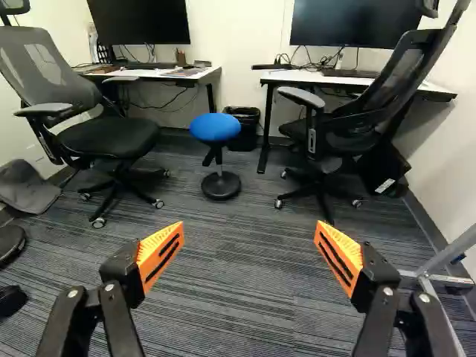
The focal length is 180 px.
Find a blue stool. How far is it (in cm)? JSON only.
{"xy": [213, 128], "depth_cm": 103.9}
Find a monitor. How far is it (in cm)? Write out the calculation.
Pixel: (374, 24)
Opposite edges: (292, 24), (418, 24)
Size in pixels = 418 - 292 = 126 px
Real size ~ 81.0 cm
Distance = focal length * real size / size in pixels = 180 * 81.0 / 126 = 115.7 cm
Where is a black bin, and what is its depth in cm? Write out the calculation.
Pixel: (248, 115)
Opposite edges: (241, 106), (241, 151)
Size in pixels = 151 - 106 = 45 px
Real size ~ 45.9 cm
Distance = focal length * real size / size in pixels = 180 * 45.9 / 45 = 183.6 cm
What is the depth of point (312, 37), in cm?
127.0
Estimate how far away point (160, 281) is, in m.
0.944
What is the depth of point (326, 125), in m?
0.856
